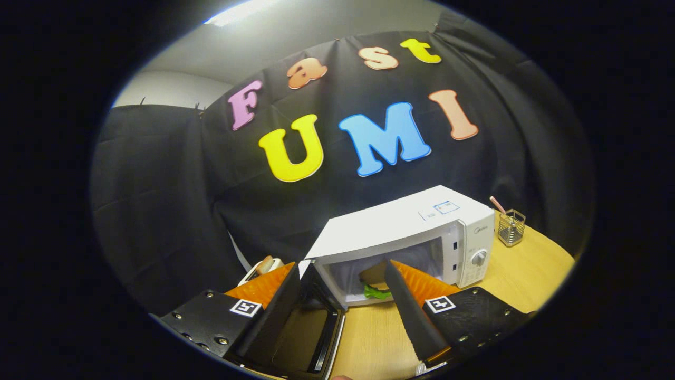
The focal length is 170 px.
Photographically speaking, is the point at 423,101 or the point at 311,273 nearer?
the point at 311,273

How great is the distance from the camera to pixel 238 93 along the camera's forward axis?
0.78 meters

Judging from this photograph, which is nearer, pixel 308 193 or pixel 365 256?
pixel 365 256

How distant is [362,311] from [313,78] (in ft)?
3.63

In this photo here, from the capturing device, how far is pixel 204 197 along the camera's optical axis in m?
0.77

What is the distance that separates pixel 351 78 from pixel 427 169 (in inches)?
23.85

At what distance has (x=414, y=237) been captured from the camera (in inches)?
11.00

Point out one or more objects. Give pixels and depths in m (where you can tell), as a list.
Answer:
- ceiling light (240, 13)
- white microwave (406, 221): 0.348 m

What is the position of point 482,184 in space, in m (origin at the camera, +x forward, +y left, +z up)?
(0.595, -0.644, 0.062)

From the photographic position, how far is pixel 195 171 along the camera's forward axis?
73.1 centimetres

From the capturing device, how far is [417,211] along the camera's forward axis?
37.5 centimetres

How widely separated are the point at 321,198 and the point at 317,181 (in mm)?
91

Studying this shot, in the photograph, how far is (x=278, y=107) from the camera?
2.446 feet

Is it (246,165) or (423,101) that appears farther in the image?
(246,165)

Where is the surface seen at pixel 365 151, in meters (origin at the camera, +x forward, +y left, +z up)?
(0.693, -0.096, 0.215)

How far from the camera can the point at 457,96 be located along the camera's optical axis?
1.770ft

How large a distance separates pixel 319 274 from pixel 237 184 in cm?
79.6

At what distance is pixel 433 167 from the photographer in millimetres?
645
